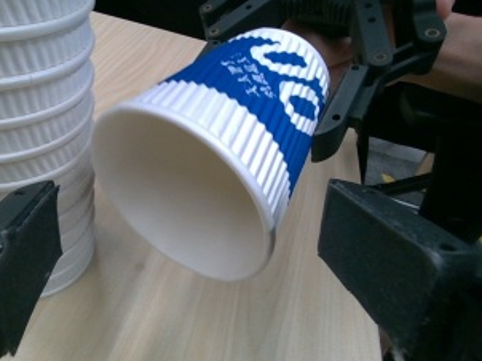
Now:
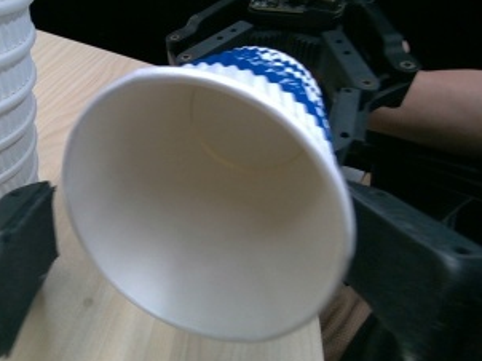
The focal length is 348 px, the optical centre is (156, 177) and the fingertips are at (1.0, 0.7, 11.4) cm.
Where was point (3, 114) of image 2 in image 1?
[67, 75]
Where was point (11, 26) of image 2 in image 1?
out of view
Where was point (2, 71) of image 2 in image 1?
[66, 32]
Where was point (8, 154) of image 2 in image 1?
[70, 115]
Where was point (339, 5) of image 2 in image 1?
out of view
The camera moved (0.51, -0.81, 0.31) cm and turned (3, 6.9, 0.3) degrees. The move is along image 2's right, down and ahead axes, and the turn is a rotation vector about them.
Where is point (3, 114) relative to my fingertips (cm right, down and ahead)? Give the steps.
Same point in image 1: (67, 75)
Lens distortion: small
Without the rotation = (67, 75) rotated by (-3, -6.9, -0.3) degrees = (22, 92)
Shift in y = 92 - 114 = -22 px
Pixels from centre = 92 - 177 = -85 px
Depth = (focal length * move down - pixels from centre * move ahead) / shift = (348 * (-0.81) - (-85) * 0.31) / (-22) = (-281.88 - (-26.35)) / (-22) = -255.53 / (-22) = 11.6 cm
Right of the camera = (x - centre x) * depth / focal length = (3 - 156) * 11.6 / 348 = -5.1 cm
Down from the camera = (y - centre y) * depth / focal length = (114 - 177) * 11.6 / 348 = -2.1 cm
Offset = (right, down, depth) - fingertips = (-5.1, -2.1, 11.6) - (1.0, 0.7, 11.4) = (-6.1, -2.8, 0.2) cm
Would the fingertips close on that exact spot? no
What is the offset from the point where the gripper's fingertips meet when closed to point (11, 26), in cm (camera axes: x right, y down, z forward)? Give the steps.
Same point in image 1: out of view, so can't triangulate
Depth by eye ~ 10.8 cm
Right of the camera = (x - centre x) * depth / focal length = (11 - 156) * 10.8 / 348 = -4.5 cm
Down from the camera = (y - centre y) * depth / focal length = (26 - 177) * 10.8 / 348 = -4.7 cm
Offset = (right, down, depth) - fingertips = (-4.5, -4.7, 10.8) - (1.0, 0.7, 11.4) = (-5.5, -5.4, -0.6) cm
Would the fingertips close on that exact spot? no
